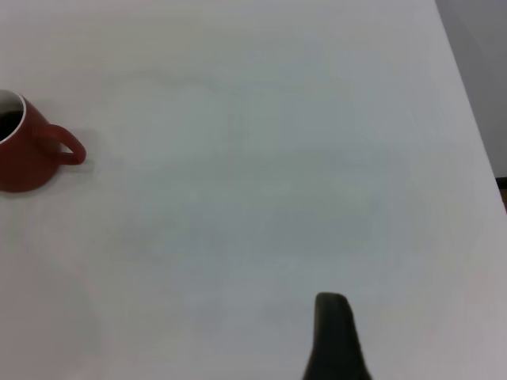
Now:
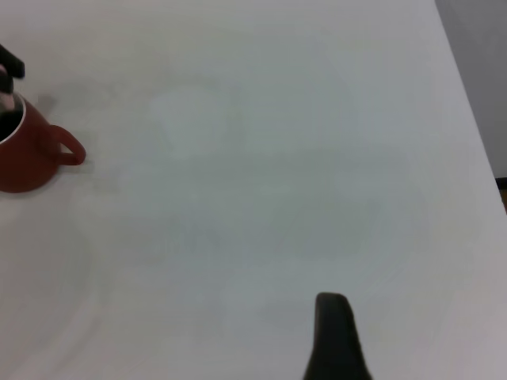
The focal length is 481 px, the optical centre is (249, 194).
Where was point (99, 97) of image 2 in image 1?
[99, 97]
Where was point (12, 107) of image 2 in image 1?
[13, 107]
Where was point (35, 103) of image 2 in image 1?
[35, 103]
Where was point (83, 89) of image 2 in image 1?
[83, 88]
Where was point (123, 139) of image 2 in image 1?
[124, 139]
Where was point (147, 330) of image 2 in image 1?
[147, 329]
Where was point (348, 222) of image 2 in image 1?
[347, 222]
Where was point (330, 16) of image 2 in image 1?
[330, 15]
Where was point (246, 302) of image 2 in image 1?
[246, 301]
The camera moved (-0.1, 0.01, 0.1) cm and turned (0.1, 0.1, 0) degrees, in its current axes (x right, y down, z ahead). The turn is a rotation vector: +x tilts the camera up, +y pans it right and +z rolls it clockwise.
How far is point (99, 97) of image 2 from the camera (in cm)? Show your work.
Same point in image 1: (99, 97)
Lens distortion: small
Without the rotation = (99, 97) rotated by (-0.1, -0.1, 0) degrees = (98, 98)
Shift in x = 98 - 99 = -1 px, too small to triangulate
Depth by eye: about 60.6 cm
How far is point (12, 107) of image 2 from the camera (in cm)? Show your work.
Same point in image 1: (13, 107)
Lens distortion: small
Without the rotation = (13, 107) rotated by (-0.1, -0.1, 0) degrees = (12, 108)
Shift in y = 108 - 107 = 1 px, too small to triangulate
Depth by eye: about 51.7 cm
